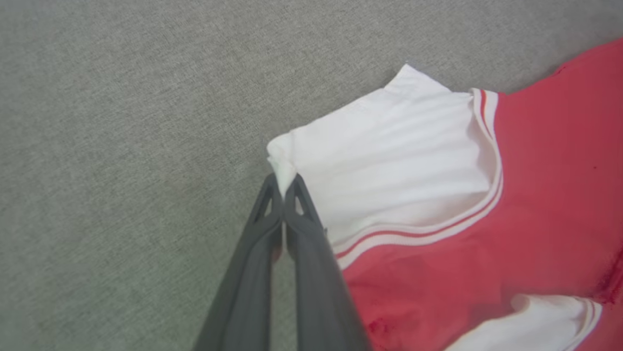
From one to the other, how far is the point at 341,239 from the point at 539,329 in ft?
0.429

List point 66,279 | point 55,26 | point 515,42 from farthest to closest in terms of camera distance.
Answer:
point 515,42 → point 55,26 → point 66,279

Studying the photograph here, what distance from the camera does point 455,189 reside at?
0.544 ft

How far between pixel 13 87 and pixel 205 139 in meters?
0.123

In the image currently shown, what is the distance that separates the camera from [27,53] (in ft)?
0.475

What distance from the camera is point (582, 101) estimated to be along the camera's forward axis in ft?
0.666

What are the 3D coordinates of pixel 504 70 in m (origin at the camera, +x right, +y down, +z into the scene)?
(0.148, -0.080, 0.201)

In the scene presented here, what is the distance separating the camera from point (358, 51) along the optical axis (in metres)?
0.179

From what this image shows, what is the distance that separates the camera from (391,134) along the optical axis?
0.166 meters

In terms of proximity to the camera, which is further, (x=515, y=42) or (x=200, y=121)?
(x=515, y=42)

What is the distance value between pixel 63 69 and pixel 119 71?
0.035m

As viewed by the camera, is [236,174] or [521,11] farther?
[521,11]

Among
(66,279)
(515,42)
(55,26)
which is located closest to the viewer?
(66,279)

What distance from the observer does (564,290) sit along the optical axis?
172mm

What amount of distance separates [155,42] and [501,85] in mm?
245

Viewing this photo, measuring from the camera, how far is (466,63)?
194 mm

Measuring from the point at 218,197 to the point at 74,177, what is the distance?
0.255ft

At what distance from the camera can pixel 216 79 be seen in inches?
6.19

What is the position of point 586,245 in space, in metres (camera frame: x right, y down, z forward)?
(0.185, 0.047, 0.180)

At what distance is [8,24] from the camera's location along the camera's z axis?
0.149 m

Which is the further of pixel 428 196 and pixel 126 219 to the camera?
pixel 428 196

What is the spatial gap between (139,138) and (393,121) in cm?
15.1

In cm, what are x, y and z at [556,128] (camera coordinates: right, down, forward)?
(17.9, -3.4, 19.3)
